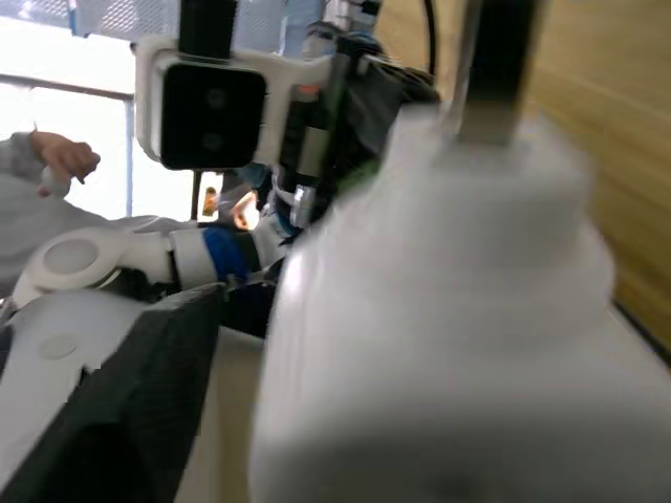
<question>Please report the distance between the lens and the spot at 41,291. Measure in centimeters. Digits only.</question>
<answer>30.0</answer>
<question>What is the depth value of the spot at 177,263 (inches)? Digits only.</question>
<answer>14.1</answer>
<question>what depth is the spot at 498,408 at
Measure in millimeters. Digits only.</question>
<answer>68</answer>
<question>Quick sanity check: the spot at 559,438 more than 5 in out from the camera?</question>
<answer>No</answer>
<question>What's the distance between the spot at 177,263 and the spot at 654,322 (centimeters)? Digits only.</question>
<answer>35.9</answer>
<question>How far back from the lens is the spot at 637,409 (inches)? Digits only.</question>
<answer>2.7</answer>
